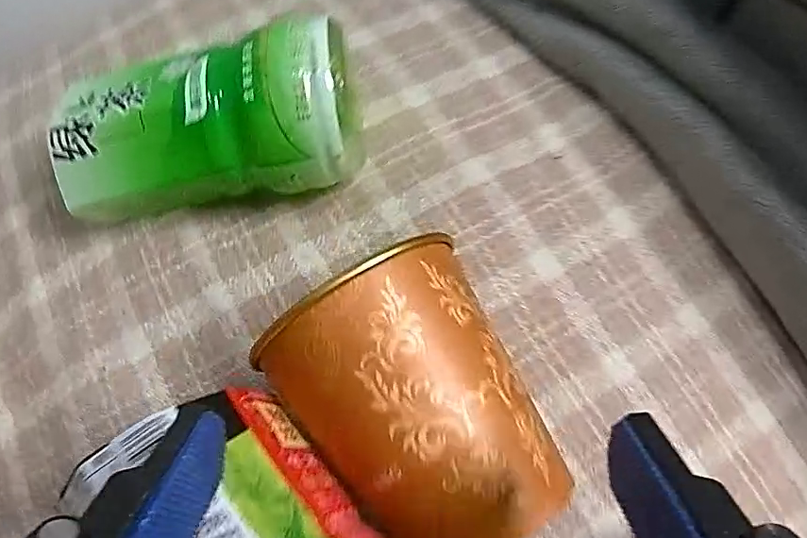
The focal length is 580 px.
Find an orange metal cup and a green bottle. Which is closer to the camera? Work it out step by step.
Orange metal cup: at (388, 363), depth ≈ 14.3 cm
Green bottle: at (262, 111), depth ≈ 18.3 cm
Compare the depths: 14.3 < 18.3
Closer: orange metal cup
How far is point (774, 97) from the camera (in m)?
0.19
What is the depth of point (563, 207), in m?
0.23
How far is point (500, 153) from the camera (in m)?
0.24
